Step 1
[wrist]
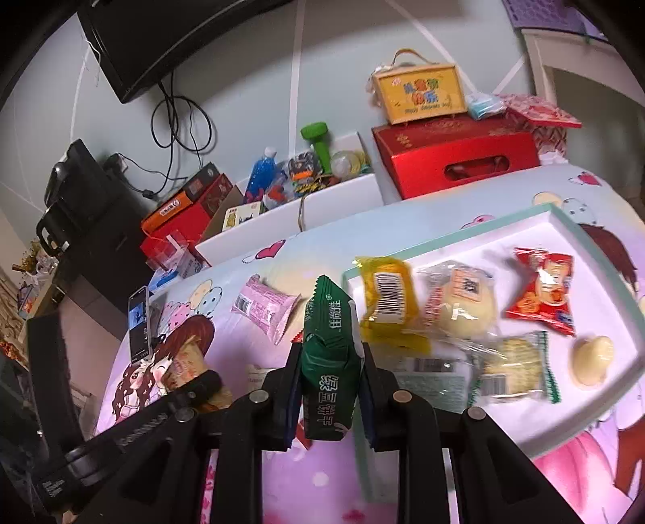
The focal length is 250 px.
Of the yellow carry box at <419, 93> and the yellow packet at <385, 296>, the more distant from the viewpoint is the yellow carry box.
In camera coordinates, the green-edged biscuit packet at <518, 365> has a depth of 138 mm.
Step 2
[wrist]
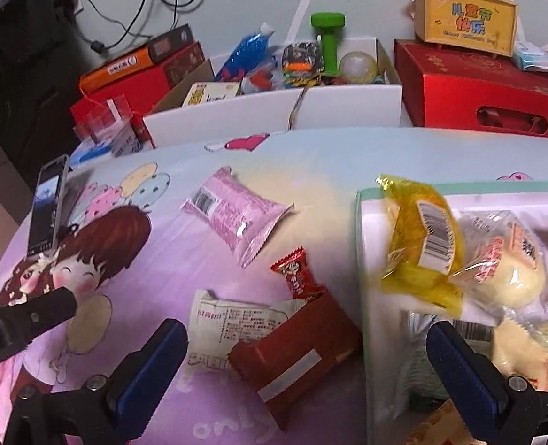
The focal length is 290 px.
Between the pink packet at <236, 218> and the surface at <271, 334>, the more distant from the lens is the pink packet at <236, 218>.
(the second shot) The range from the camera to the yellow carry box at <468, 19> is 351 mm.
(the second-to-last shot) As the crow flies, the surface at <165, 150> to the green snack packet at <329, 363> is 859 mm.
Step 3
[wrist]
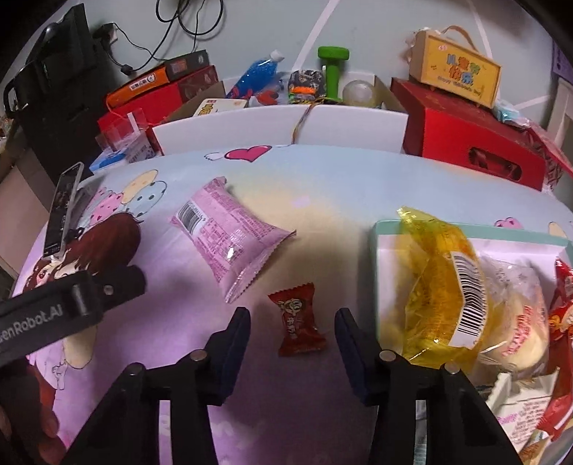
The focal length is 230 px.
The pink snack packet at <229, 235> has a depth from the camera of 144 mm.
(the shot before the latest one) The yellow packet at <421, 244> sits 152 mm from the camera.
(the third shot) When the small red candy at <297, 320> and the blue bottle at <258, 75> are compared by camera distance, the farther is the blue bottle.
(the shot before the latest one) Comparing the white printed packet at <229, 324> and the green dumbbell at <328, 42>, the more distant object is the green dumbbell.
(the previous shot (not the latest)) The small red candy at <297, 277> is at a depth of 205 mm.
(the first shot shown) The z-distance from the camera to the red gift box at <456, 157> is 365 mm.
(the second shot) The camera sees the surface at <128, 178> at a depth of 376 mm.
